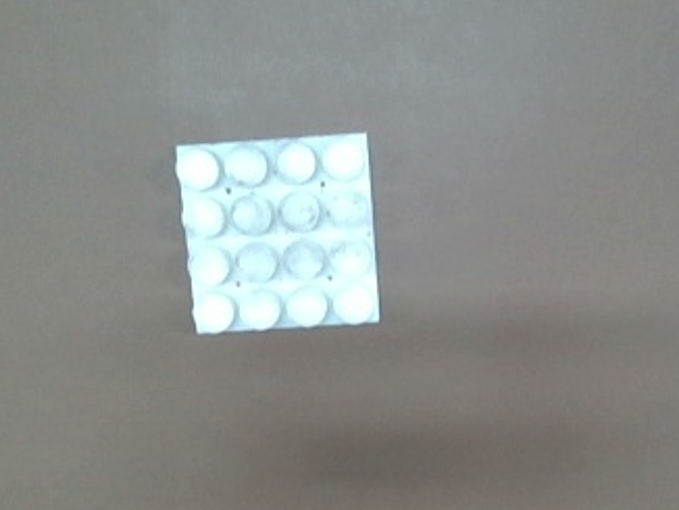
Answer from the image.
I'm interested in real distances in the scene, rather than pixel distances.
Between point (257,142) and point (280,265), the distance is 8.3 centimeters.
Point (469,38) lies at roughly 54.3 centimeters from the camera.
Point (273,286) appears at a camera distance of 56.2 centimeters.
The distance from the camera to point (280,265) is 56.0 centimeters.
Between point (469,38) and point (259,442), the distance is 31.5 centimeters.
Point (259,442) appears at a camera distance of 58.0 centimeters.
